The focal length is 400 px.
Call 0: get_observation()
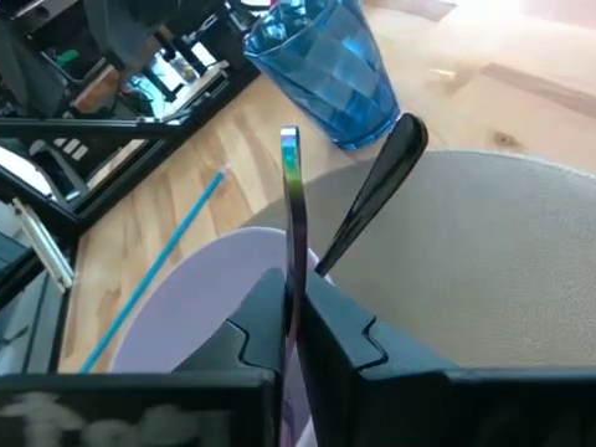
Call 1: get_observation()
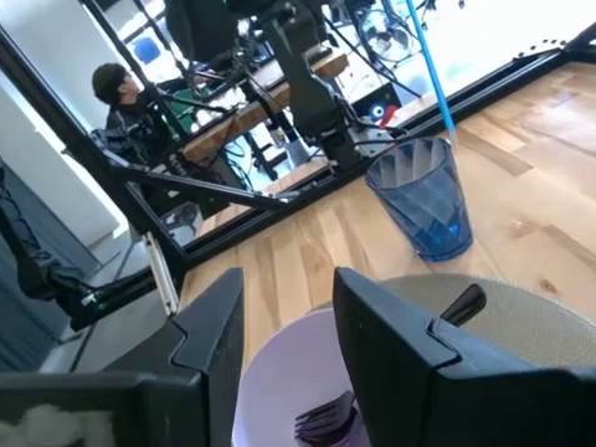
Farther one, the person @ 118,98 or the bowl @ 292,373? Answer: the person
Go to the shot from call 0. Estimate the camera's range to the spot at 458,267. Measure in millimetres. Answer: 235mm
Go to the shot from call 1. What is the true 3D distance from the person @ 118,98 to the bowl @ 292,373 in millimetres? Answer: 1778mm
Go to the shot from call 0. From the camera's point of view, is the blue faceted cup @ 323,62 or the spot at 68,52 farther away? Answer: the blue faceted cup @ 323,62
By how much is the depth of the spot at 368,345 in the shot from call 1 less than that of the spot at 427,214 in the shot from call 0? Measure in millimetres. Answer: 181mm
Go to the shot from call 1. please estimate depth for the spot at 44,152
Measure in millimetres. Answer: 3336mm
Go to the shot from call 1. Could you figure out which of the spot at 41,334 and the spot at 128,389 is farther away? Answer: the spot at 41,334
